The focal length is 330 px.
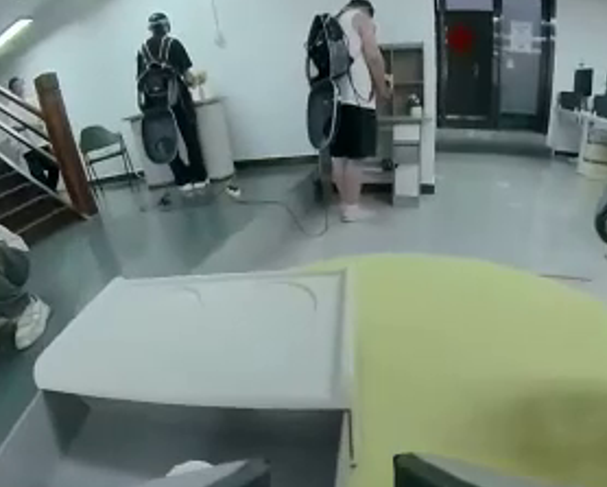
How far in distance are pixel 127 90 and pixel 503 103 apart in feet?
16.976

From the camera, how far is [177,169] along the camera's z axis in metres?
2.867

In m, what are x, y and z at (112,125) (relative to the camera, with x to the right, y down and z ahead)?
(-2.231, -1.431, 3.598)

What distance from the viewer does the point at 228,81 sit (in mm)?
3125

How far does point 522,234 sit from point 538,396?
244.3cm

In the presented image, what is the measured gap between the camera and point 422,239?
219.1 cm

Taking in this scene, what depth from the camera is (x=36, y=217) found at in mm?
2505

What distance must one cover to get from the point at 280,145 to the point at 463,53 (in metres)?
3.590

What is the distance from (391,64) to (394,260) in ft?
8.815

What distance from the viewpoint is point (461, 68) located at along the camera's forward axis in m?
4.660

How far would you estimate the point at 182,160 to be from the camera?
2813 mm

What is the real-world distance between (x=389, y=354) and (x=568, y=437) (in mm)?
170

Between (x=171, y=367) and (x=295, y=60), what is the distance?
3.205m

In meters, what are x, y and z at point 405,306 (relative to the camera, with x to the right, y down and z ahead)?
(0.115, 0.070, 0.356)

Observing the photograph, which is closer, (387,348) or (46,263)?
(387,348)

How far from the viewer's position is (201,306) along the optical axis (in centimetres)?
26.4

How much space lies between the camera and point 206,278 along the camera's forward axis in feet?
1.001

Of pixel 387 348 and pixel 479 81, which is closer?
pixel 387 348

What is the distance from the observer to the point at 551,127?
4141mm

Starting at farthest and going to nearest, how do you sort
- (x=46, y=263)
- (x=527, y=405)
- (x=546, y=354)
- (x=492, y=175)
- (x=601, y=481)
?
(x=492, y=175) > (x=46, y=263) > (x=546, y=354) > (x=527, y=405) > (x=601, y=481)

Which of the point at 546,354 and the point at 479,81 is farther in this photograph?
the point at 479,81

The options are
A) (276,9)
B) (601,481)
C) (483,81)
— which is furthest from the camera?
(483,81)

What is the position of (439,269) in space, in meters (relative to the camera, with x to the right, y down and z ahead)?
(0.184, 0.032, 0.420)
